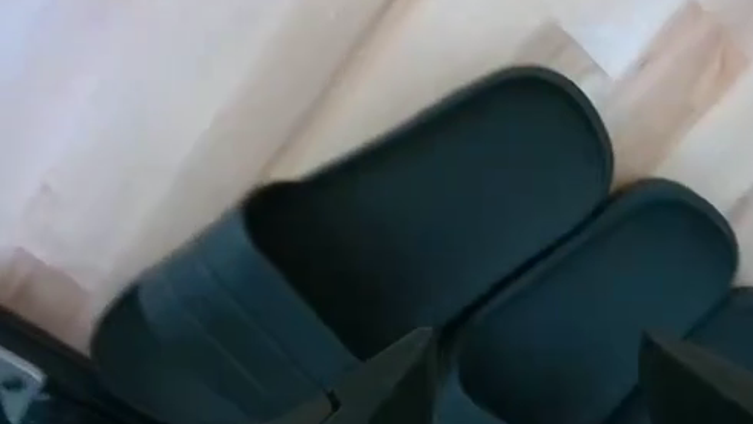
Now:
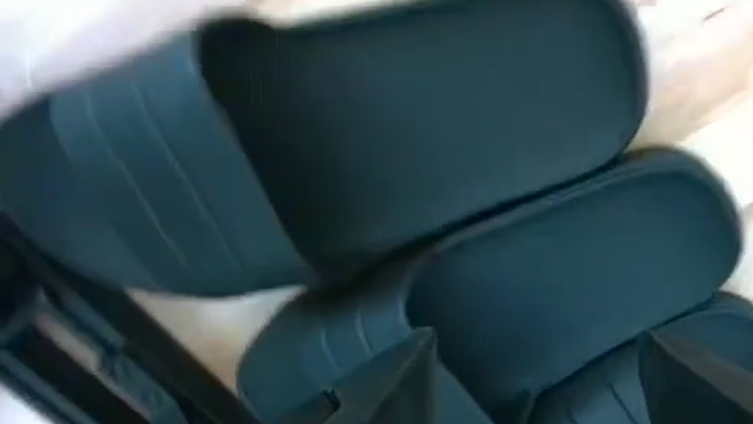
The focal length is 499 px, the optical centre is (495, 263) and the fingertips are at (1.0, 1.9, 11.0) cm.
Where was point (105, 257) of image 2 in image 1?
[200, 409]
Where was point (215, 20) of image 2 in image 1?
[252, 193]
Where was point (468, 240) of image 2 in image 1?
[500, 304]
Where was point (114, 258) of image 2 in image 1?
[208, 408]
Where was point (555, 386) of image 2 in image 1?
[613, 415]
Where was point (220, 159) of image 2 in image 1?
[281, 303]
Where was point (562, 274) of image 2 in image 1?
[588, 312]
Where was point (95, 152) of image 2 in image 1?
[181, 324]
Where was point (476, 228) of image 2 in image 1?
[504, 292]
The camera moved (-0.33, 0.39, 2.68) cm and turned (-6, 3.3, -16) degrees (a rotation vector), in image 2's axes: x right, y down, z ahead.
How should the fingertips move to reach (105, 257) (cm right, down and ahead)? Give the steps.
Same point in image 1: (200, 409)
Lens distortion: small
With the camera's turn undone = (200, 409) rotated by (6, -3.3, 16) degrees = (143, 267)
Parallax in x = 143 − 105 = 38 px
Pixels from centre = 143 − 495 = -352 px
Depth = (focal length × move right − pixels from centre × move ahead) ÷ parallax = (499 × (-0.33) − (-352) × 2.68) ÷ 38 = (-164.67 − (-943.36)) ÷ 38 = 778.69 ÷ 38 = 20.5 cm
Right of the camera ≈ -16.3 cm
Down from the camera ≈ -0.2 cm
From the fingertips = (right, down, depth) − fingertips = (-16.3, -0.2, 20.5) − (1.0, 1.9, 11.0) = (-17.3, -2.1, 9.5) cm
Between the fingers? no
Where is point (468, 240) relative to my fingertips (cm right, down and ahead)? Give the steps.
Same point in image 1: (500, 304)
Lens distortion: small, but the point shifts too little to triangulate reliably
Depth ≈ 21.1 cm
Right of the camera = (x − centre x) × depth ÷ focal length = (468 − 495) × 21.1 ÷ 499 = -1.1 cm
Down from the camera = (y − centre y) × depth ÷ focal length = (240 − 263) × 21.1 ÷ 499 = -1.0 cm
From the fingertips = (right, down, depth) − fingertips = (-1.1, -1.0, 21.1) − (1.0, 1.9, 11.0) = (-2.1, -2.9, 10.1) cm
Between the fingers? no
